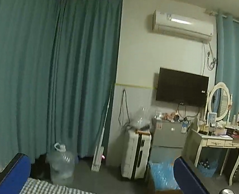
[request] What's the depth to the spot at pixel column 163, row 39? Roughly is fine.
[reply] 219 centimeters.
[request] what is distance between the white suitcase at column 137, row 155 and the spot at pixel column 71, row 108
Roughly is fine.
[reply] 111 centimeters.
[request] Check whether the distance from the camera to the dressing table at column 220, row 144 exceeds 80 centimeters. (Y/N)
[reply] Y.
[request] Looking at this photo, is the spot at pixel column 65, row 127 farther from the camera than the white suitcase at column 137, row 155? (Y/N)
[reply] Y.
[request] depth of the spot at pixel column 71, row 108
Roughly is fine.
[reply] 232 centimeters.
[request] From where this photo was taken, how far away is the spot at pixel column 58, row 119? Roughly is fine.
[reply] 231 centimeters.
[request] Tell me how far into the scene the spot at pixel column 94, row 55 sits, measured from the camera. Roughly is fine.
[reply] 227 centimeters.
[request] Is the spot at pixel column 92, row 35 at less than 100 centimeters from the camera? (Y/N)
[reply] N.
